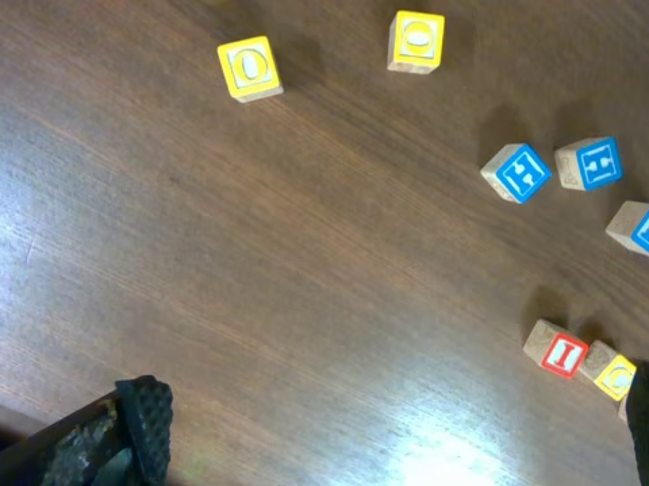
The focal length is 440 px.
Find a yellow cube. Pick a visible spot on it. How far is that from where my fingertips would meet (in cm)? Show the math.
Where the fingertips would meet: pixel (381, 398), depth: about 9.5 cm
Yellow cube: pixel (248, 65), depth: about 26.2 cm
Ahead = object depth - fingertip depth = 26.2 - 9.5 = 16.7 cm
Right of the fingertips: about -8.2 cm
Down from the fingertips: about -14.1 cm
Total distance = sqrt(ahead^2 + right^2 + down^2) = sqrt(16.7^2 + (-8.2)^2 + (-14.1)^2) = 23.3 cm
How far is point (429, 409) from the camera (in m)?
0.359
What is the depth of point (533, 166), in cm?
29.8
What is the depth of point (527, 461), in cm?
38.1
